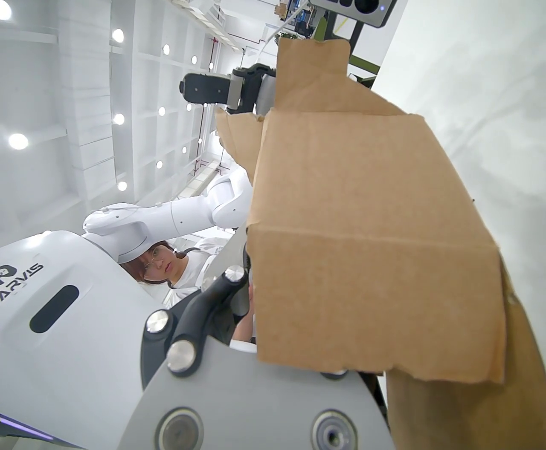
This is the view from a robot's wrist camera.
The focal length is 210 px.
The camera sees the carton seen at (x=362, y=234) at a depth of 2.1 inches.
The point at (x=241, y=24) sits 204.2 inches from the camera.
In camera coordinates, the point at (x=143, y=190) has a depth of 206.0 inches.
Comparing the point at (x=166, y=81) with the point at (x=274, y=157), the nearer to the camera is the point at (x=274, y=157).
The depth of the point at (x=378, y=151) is 2.9 inches.
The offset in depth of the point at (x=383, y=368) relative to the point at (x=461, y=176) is -6.6 inches.
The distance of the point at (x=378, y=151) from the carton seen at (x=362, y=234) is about 1.5 inches.
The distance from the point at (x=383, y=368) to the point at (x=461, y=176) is 10.7 inches.
